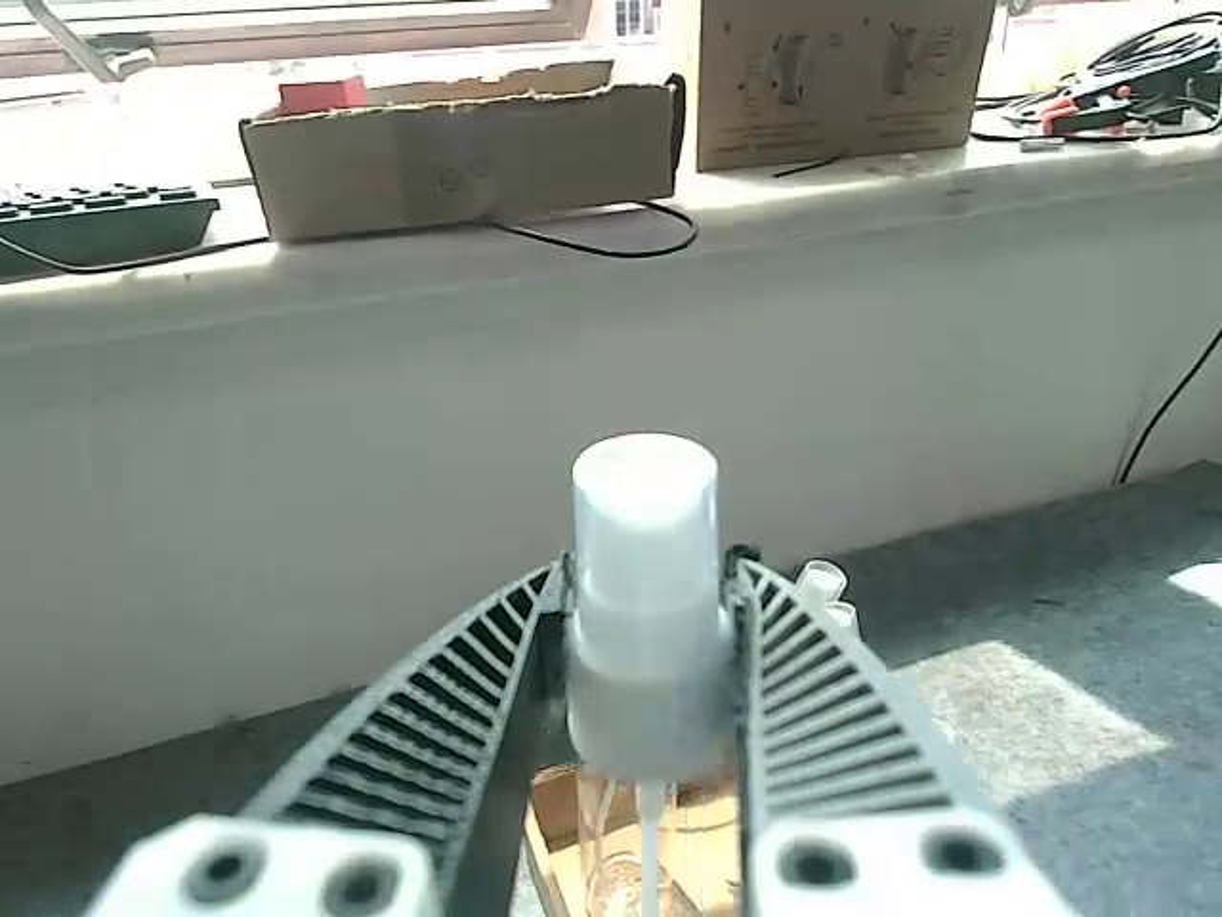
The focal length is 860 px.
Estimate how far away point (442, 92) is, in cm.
44.3
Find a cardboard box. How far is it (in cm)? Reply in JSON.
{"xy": [520, 144], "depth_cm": 36.3}
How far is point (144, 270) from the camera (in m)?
0.355
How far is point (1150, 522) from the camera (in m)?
0.618
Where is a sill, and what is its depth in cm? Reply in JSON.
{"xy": [749, 209], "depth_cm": 43.1}
